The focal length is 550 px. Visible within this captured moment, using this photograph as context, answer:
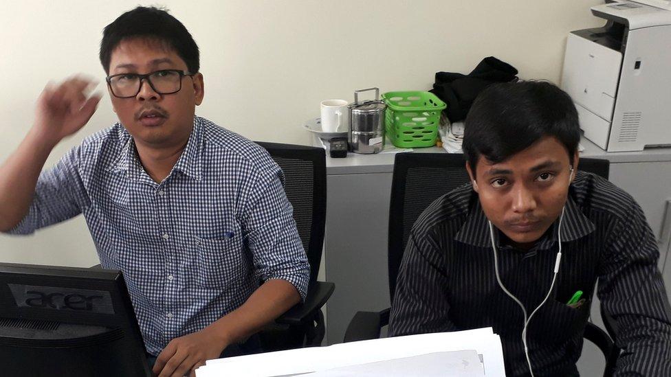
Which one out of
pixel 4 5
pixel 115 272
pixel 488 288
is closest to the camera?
pixel 115 272

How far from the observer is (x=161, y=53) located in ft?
4.13

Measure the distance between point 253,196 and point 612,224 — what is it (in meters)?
0.78

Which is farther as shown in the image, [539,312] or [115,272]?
[539,312]

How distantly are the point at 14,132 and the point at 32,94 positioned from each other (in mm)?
185

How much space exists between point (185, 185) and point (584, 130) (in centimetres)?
156

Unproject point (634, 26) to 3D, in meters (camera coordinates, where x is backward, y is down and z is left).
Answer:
(-1.82, -0.54, -0.99)

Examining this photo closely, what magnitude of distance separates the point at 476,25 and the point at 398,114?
0.54m

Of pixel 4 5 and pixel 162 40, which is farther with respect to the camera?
pixel 4 5

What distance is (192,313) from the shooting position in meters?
1.36

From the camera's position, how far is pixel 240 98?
7.47 feet

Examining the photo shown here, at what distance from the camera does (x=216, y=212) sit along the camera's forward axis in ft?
4.35

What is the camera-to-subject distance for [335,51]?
2229 mm

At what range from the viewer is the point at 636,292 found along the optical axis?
109 cm

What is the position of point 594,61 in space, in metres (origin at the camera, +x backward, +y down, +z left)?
(-2.03, -0.47, -0.95)

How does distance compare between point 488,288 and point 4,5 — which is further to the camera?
point 4,5

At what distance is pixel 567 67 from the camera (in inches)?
88.3

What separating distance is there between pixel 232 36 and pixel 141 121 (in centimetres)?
105

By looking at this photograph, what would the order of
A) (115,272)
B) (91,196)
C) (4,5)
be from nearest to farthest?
1. (115,272)
2. (91,196)
3. (4,5)

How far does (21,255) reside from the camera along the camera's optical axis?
2426 millimetres

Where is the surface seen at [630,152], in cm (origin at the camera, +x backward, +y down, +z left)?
(-199, -13, -106)

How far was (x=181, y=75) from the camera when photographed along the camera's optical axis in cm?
128

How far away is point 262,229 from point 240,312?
20 centimetres
